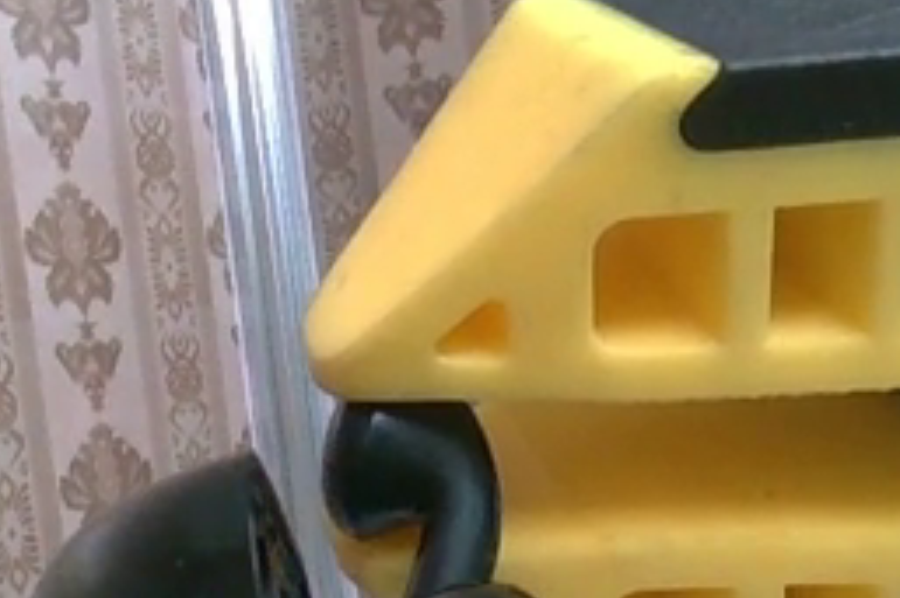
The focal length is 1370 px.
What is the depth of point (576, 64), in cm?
10.0
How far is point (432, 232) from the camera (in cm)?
10.5
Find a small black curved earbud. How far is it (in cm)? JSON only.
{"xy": [397, 470], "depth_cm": 10.8}
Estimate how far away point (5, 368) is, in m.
0.72
